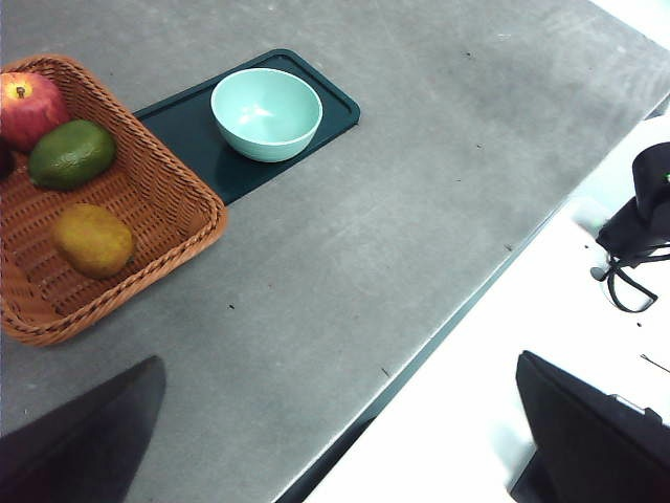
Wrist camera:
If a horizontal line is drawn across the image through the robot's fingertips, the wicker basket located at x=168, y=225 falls above it.
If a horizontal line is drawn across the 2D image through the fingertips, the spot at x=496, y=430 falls below it.
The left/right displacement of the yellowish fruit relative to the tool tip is 21.4 centimetres to the left.
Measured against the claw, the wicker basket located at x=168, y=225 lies left.
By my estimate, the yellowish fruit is 40.5 centimetres from the camera.
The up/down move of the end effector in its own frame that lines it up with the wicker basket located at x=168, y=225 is 7.1 centimetres down.
